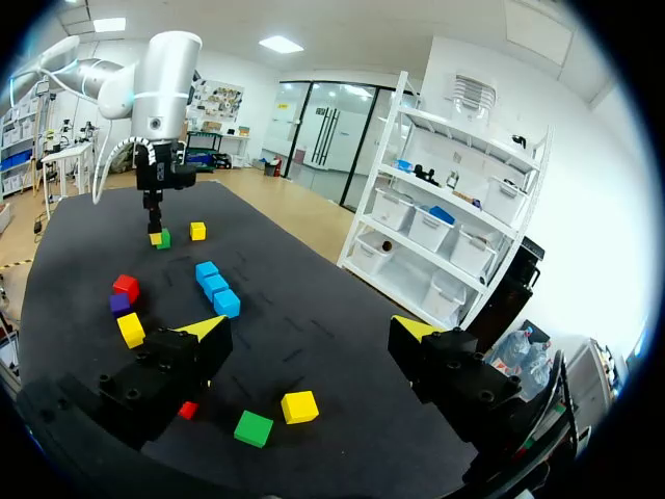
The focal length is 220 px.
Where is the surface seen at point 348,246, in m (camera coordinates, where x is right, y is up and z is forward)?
(0.248, -0.038, 1.771)

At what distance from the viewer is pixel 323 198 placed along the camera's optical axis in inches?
151.45

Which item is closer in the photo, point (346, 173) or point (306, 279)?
point (306, 279)

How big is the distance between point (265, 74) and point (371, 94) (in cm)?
225.0

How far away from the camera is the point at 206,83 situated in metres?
2.76

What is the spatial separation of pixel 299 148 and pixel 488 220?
3700mm

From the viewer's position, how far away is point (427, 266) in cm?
178.6

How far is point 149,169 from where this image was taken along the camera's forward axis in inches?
10.30

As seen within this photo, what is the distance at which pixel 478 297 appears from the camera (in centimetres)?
125.8

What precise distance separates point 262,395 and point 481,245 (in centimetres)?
142.3

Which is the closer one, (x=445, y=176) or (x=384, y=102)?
(x=445, y=176)

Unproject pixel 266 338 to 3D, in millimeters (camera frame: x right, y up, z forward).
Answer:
(-72, -135, 282)

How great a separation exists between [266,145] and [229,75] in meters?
1.86

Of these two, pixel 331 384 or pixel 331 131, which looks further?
pixel 331 131

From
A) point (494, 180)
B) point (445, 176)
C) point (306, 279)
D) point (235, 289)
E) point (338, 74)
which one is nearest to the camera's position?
point (235, 289)

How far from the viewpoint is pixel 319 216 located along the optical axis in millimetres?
2981

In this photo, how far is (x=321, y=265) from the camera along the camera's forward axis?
1.632 feet

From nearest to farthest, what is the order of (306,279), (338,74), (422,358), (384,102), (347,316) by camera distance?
1. (422,358)
2. (347,316)
3. (306,279)
4. (384,102)
5. (338,74)

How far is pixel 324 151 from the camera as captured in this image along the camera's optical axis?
145.73 inches

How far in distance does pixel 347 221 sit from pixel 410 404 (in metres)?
2.94

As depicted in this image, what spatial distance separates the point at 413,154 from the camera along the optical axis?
1.70m

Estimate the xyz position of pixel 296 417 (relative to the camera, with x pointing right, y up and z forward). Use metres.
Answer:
(-0.021, -0.175, 0.167)

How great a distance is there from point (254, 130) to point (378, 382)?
478.2 centimetres
